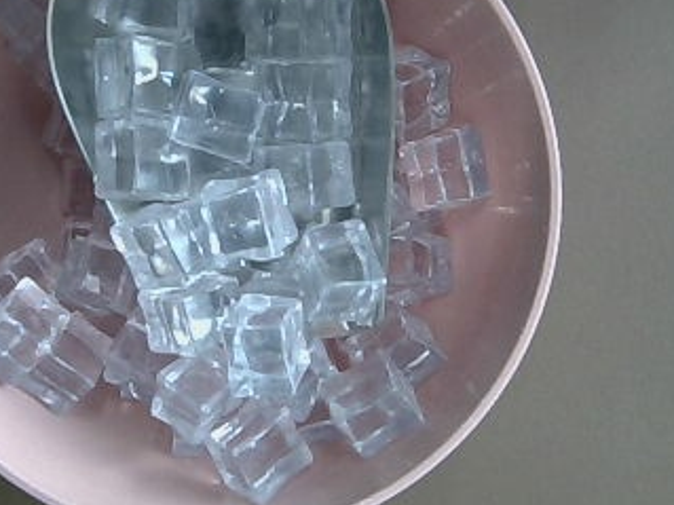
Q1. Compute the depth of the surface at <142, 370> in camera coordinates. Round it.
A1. 12 inches

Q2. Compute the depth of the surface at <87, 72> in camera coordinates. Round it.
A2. 11 inches

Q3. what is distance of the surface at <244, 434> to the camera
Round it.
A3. 12 inches

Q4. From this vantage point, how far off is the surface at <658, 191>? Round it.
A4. 15 inches

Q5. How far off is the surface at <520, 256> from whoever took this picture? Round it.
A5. 12 inches

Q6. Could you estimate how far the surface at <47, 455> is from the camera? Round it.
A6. 12 inches

